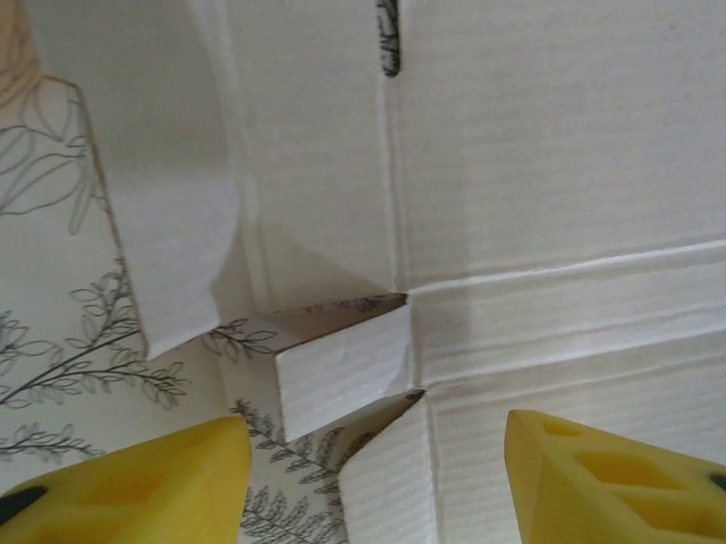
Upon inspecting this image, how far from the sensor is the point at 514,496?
8.9 centimetres

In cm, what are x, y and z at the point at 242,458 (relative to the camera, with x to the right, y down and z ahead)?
(-2.6, 3.8, 9.0)

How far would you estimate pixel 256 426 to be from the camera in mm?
104

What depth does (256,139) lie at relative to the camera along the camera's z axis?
0.087 m

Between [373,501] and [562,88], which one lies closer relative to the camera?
[562,88]

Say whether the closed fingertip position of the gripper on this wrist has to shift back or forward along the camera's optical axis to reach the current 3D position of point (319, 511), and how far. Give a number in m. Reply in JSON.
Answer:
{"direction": "forward", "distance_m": 0.020}

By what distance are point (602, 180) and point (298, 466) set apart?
0.100 metres

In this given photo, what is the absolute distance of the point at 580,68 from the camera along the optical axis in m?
0.094

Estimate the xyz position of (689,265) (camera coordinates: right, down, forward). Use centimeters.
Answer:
(8.3, -0.2, 11.3)

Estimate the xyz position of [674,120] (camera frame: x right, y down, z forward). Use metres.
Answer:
(0.071, -0.035, 0.101)

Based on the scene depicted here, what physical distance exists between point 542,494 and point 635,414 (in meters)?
0.068

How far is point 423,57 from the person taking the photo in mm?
88

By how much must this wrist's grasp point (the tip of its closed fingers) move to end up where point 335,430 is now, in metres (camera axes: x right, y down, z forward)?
(-0.010, 0.004, 0.015)

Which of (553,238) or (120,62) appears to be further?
(553,238)

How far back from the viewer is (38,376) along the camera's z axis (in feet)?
0.303

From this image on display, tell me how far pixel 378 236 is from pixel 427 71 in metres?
0.035

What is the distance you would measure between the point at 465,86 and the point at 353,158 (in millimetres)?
28

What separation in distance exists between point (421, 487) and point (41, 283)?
0.333 feet

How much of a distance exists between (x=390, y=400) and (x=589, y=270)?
0.058m

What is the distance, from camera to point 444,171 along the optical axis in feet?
0.312

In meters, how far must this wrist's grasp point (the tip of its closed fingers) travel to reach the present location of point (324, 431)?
0.019

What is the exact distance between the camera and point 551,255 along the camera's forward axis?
10.5 cm

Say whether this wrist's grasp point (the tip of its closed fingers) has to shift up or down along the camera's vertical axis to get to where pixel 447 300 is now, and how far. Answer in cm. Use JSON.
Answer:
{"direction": "up", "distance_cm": 2.8}

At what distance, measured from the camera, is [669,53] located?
0.317 feet

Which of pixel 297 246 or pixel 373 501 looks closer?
pixel 297 246
